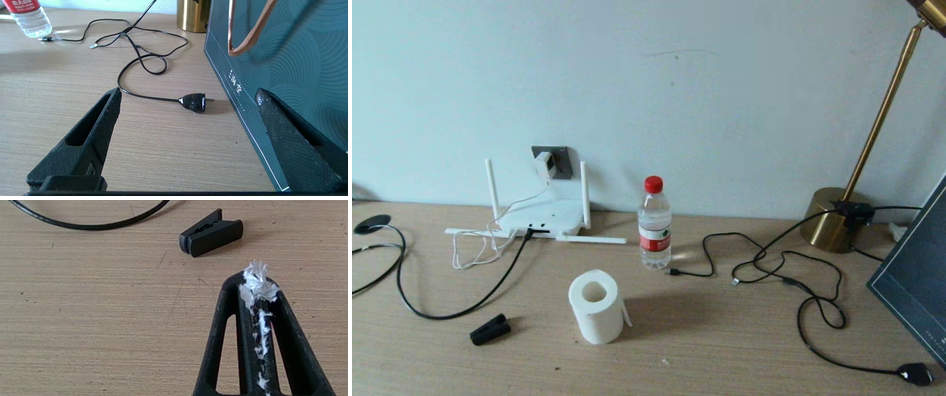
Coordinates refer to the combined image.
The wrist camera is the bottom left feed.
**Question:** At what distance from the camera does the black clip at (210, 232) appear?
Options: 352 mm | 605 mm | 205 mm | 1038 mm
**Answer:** 352 mm

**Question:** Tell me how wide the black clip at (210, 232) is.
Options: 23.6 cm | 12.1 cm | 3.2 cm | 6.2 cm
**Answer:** 3.2 cm

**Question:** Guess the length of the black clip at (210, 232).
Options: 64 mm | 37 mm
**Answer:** 64 mm

